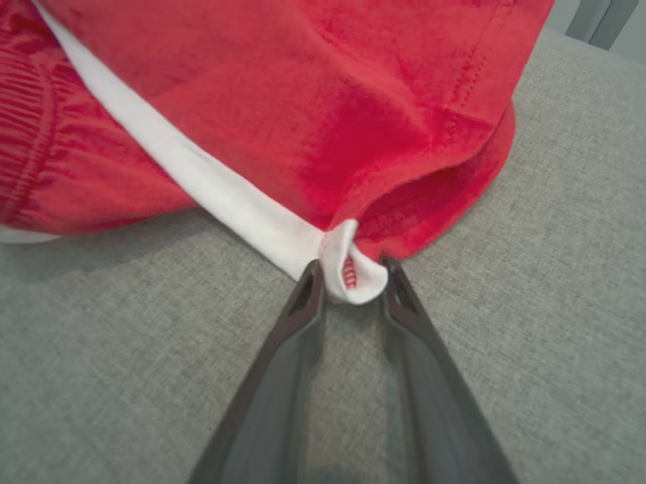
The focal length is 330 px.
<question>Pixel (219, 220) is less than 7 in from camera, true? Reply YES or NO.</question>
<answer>YES</answer>
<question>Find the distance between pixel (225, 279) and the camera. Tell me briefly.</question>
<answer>Somewhere near 3.9 in.</answer>
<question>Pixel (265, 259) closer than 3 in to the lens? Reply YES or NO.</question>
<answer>NO</answer>
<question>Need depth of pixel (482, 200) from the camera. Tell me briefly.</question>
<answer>4.5 in, roughly.</answer>
